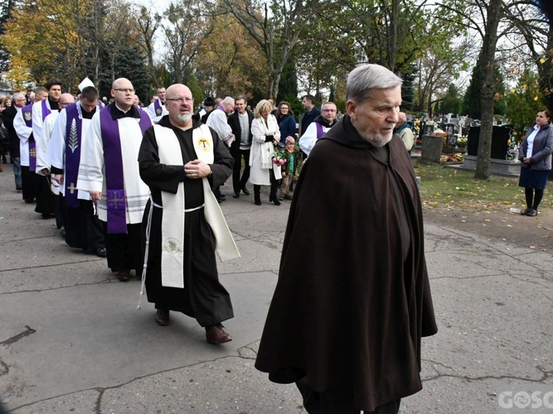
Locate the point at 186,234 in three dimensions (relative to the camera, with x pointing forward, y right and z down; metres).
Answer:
(4.10, -0.72, 0.22)

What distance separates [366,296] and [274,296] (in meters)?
0.48

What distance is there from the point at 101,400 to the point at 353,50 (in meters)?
19.2

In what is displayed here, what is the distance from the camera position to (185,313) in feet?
13.8

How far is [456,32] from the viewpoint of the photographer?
58.5 ft

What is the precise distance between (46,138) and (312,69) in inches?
743

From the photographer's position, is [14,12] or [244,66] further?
[244,66]

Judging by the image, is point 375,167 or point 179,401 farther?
point 179,401

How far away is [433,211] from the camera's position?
9930 mm

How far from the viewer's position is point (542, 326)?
15.3 ft

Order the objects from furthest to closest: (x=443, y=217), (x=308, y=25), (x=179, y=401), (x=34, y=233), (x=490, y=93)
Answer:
(x=308, y=25), (x=490, y=93), (x=443, y=217), (x=34, y=233), (x=179, y=401)

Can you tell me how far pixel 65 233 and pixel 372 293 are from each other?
5970mm

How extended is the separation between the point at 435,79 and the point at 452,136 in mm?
31134

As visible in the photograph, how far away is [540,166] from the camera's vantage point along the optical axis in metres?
9.18

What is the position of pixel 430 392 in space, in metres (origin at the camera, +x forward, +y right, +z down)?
(3.50, 1.05, 1.26)

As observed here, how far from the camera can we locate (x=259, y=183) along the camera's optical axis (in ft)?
33.4

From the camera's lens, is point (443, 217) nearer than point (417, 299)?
No

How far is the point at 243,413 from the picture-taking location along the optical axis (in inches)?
126

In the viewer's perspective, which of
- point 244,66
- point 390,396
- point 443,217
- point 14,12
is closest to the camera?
point 390,396

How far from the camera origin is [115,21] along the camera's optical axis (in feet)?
95.1

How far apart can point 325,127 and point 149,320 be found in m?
5.11

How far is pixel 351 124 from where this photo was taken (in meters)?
2.56

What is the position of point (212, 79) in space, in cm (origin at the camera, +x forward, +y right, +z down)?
(4870, -603, -1210)
